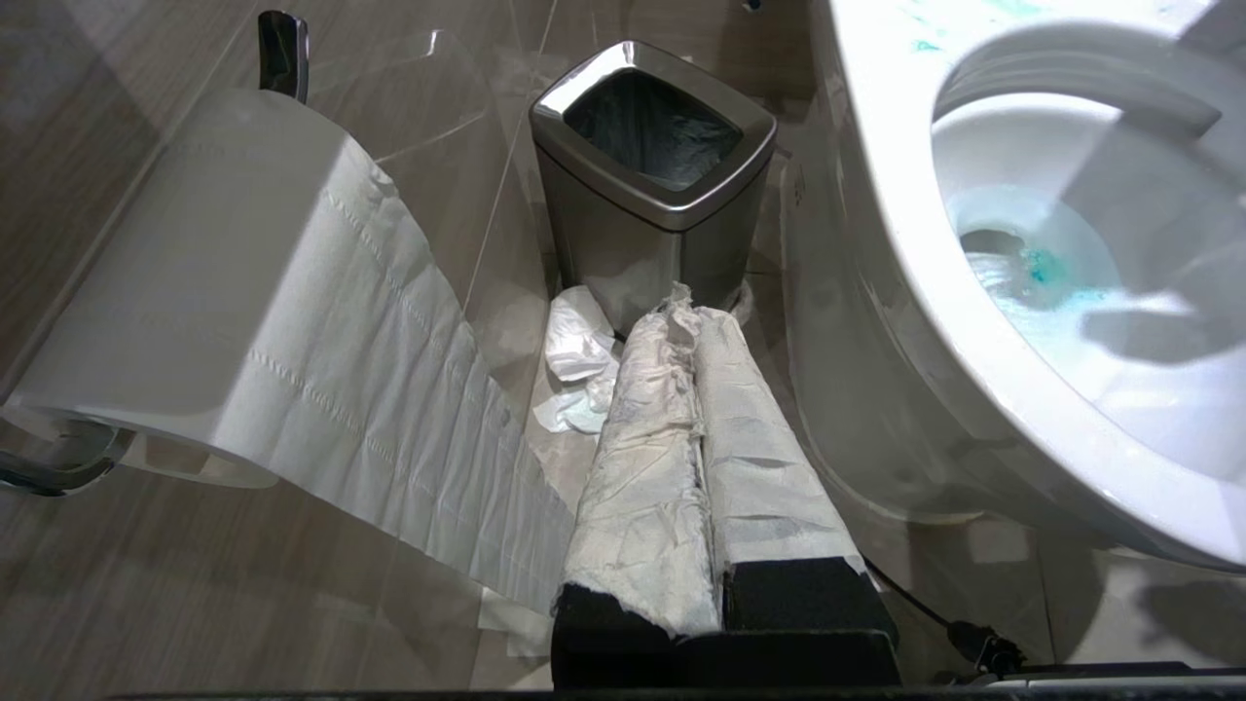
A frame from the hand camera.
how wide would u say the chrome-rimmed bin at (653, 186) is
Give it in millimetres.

241

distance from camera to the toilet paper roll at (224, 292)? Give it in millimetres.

155

